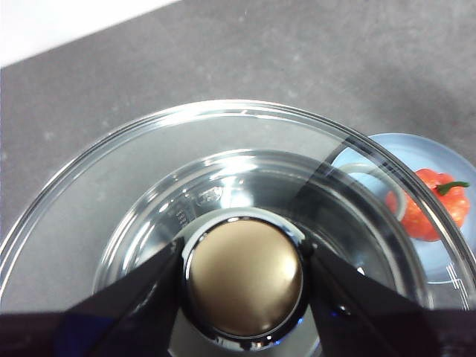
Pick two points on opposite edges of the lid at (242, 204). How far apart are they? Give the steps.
Real size ≈ 19.8 cm
Edges: (30, 206), (439, 203)
Size in pixels = √((439 - 30)² + (206 - 203)²) = 409 px
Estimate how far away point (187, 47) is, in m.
0.582
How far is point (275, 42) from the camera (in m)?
0.585
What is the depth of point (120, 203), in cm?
41.5
